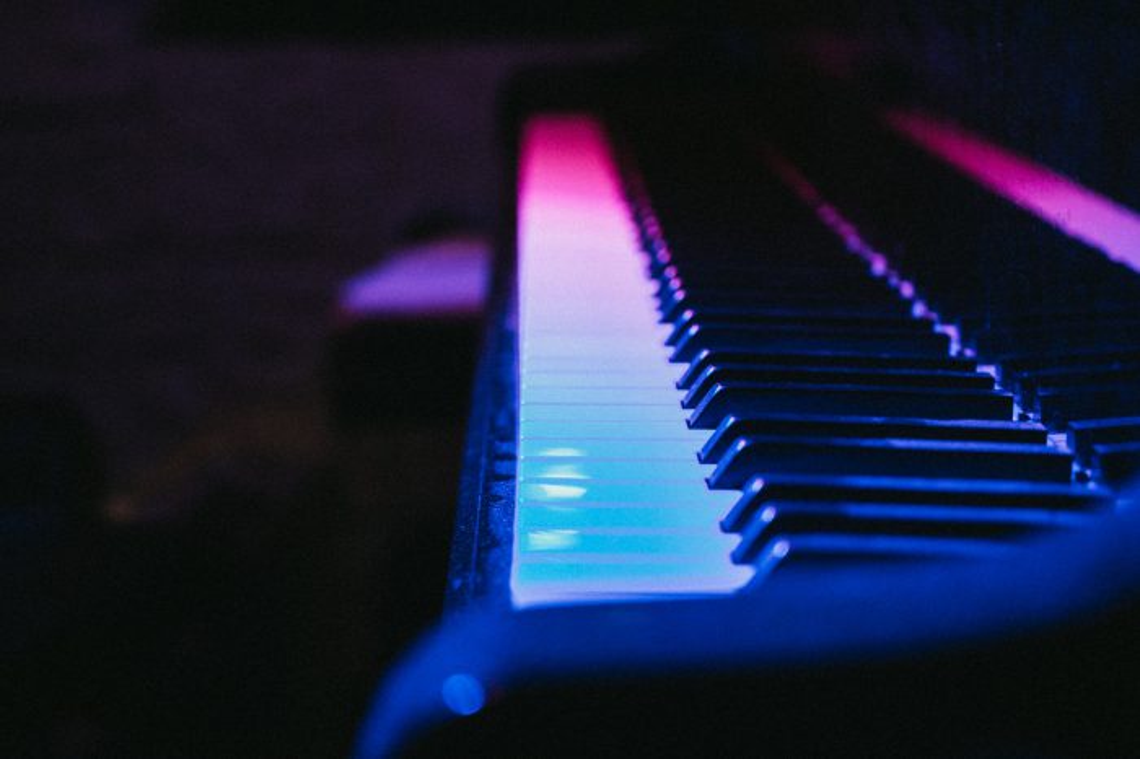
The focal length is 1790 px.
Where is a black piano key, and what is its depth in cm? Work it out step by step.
Pixel: (886, 460)
Opposite edges: (720, 460), (1069, 460)
Apparent size = 1069 - 720 = 349 px
Actual size ~ 9.2 cm
Depth = focal length * actual size / apparent size = 1790 * 9.2 / 349 = 47.2 cm
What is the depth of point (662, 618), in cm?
31.4
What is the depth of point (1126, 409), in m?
0.495
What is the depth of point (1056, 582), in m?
0.302
